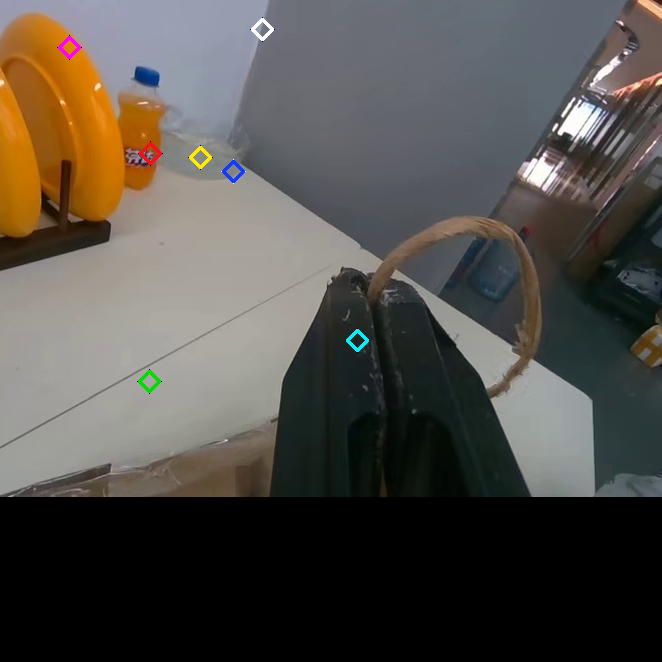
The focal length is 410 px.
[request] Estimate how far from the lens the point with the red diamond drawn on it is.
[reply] about 20.0 inches
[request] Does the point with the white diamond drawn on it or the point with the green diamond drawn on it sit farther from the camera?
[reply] the point with the white diamond drawn on it
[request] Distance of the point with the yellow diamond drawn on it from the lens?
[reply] about 24.7 inches
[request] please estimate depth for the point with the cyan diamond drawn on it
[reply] about 2.6 inches
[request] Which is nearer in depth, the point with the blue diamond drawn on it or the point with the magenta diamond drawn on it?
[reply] the point with the magenta diamond drawn on it
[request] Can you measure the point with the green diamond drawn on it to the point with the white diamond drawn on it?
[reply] about 25.3 inches
